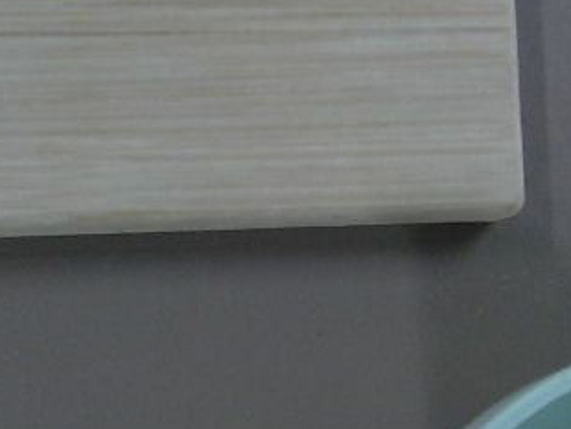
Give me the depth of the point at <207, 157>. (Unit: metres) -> Roughly 0.186 meters.
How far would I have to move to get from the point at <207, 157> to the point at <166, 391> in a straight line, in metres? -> About 0.055 meters.
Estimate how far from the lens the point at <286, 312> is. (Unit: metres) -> I'd say 0.199 meters.
